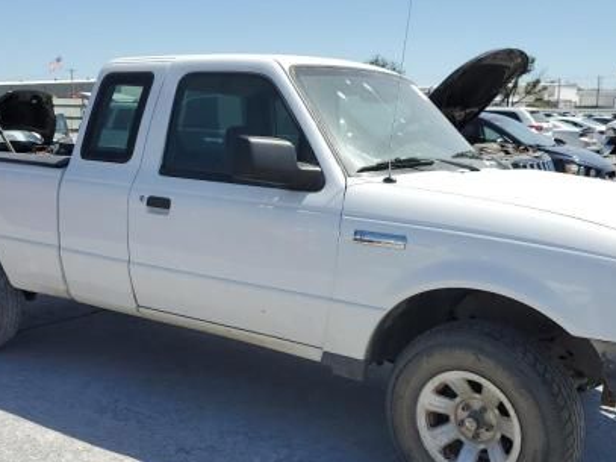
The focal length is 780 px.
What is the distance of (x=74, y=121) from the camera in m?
16.1

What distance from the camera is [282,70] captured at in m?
4.02

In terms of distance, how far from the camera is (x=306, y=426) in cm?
427

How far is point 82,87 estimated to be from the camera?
28.8 meters

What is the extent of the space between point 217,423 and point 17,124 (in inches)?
154

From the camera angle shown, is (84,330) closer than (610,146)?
Yes

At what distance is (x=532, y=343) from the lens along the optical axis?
3245mm

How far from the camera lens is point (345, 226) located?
359 cm

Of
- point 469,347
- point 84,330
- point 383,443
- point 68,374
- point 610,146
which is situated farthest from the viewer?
point 610,146

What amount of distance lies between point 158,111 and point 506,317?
219 cm

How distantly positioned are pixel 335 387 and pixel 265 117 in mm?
1806

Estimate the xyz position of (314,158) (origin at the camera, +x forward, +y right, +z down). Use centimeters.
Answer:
(380, 3, -35)

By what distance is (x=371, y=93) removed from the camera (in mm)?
4375

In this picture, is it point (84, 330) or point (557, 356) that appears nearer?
point (557, 356)

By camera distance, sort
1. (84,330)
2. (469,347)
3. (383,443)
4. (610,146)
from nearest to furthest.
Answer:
(469,347) < (383,443) < (84,330) < (610,146)

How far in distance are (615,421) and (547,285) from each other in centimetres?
180

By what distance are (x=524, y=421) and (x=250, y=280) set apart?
1500 mm

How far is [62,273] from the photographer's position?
4.74 metres

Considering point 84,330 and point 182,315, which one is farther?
point 84,330

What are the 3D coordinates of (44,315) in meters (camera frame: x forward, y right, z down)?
(6.34, -2.13, 0.69)

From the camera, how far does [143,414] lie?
4.36 meters

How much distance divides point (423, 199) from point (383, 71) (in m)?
1.51

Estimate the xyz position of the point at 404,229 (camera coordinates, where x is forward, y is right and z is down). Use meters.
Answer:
(3.44, 0.43, -0.01)
